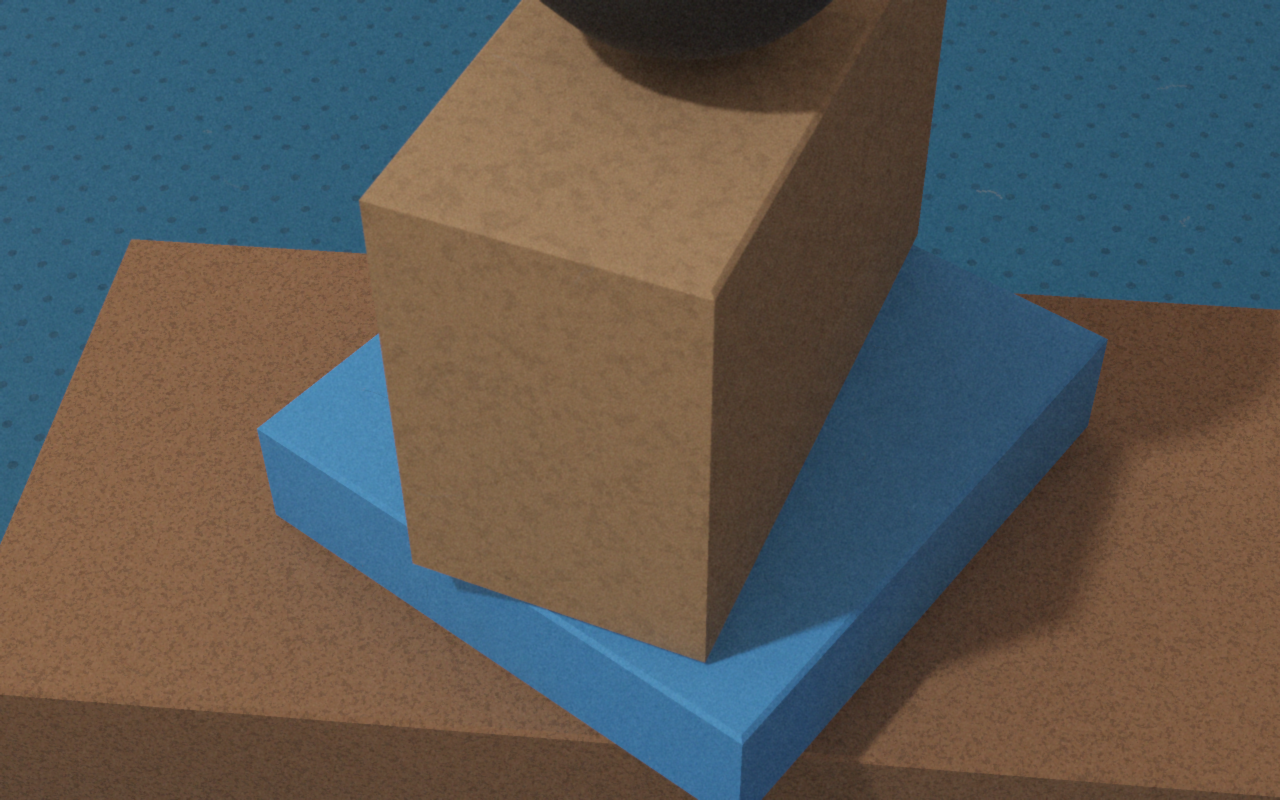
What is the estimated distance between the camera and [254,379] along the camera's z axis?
14.46 inches

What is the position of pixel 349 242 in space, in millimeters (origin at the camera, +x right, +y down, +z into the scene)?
(-75, -41, 497)

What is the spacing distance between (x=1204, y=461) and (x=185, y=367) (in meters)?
0.192

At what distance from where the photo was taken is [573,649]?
299 mm

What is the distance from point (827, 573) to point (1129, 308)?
11.1 centimetres

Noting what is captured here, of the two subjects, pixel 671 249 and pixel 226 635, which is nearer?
pixel 671 249

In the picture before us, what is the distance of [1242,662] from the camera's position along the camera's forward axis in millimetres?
319

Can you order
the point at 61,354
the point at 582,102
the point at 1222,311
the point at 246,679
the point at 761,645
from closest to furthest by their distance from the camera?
1. the point at 582,102
2. the point at 761,645
3. the point at 246,679
4. the point at 1222,311
5. the point at 61,354

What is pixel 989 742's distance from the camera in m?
0.309

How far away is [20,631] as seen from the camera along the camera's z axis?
32.6cm

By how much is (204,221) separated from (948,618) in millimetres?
257

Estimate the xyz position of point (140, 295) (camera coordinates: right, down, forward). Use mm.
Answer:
(-99, -21, 384)

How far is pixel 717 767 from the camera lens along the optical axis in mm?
291

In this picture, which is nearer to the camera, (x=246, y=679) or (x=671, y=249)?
(x=671, y=249)

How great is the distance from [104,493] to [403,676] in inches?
2.77

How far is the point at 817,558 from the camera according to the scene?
1.000 feet

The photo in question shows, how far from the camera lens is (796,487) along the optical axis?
0.315m
